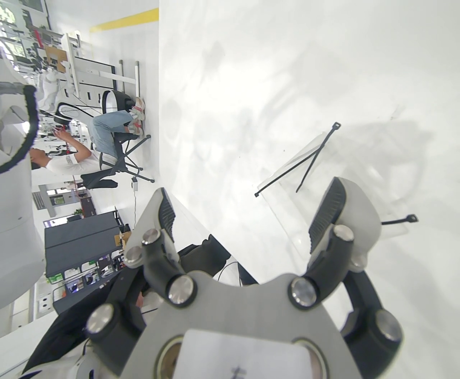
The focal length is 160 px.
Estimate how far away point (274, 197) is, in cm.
22.1
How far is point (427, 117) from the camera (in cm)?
11.9
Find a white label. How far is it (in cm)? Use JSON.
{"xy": [208, 354], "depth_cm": 4.5}
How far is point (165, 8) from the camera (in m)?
0.325
